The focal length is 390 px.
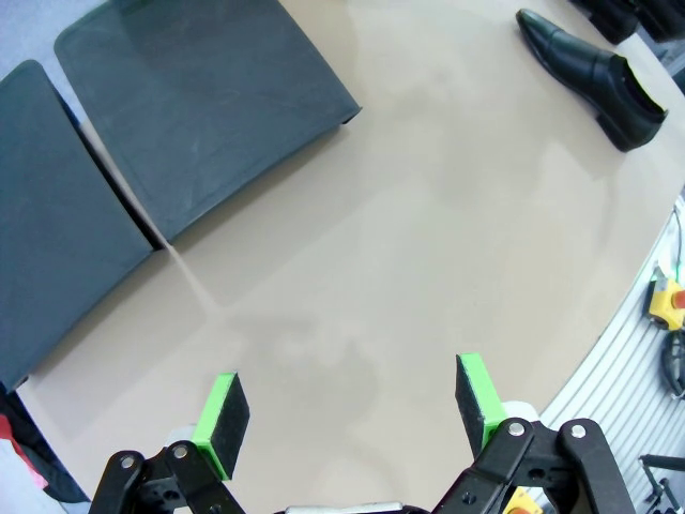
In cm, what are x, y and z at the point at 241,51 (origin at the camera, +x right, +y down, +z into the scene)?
(-9.6, -19.6, 31.6)

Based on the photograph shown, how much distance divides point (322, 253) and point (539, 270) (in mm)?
251

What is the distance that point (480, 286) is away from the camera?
399 mm

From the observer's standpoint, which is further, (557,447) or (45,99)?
(45,99)

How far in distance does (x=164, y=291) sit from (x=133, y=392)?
107mm

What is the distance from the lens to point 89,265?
0.28 metres

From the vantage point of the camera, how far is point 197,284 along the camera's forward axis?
0.36m

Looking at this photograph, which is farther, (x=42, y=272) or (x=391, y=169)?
(x=391, y=169)

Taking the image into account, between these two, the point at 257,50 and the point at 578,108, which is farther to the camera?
the point at 578,108

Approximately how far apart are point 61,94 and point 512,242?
525 millimetres

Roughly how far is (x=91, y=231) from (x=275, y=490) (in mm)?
296

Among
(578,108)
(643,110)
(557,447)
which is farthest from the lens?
(578,108)

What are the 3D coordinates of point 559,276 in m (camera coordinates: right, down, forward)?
(0.256, 0.016, 0.416)

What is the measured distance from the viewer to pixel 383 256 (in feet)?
1.28

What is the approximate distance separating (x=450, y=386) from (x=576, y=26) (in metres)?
0.65

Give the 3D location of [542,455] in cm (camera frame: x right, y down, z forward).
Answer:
(5.2, 5.1, 8.5)

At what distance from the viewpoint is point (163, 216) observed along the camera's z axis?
30.2 centimetres

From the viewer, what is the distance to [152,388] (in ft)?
1.10

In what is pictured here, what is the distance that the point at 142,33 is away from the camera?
0.945 feet

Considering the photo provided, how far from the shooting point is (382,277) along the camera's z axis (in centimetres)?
38.6

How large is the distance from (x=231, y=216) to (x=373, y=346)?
0.19m

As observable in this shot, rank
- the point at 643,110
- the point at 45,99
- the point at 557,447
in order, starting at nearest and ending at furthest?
1. the point at 557,447
2. the point at 45,99
3. the point at 643,110

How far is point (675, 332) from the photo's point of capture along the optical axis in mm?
568
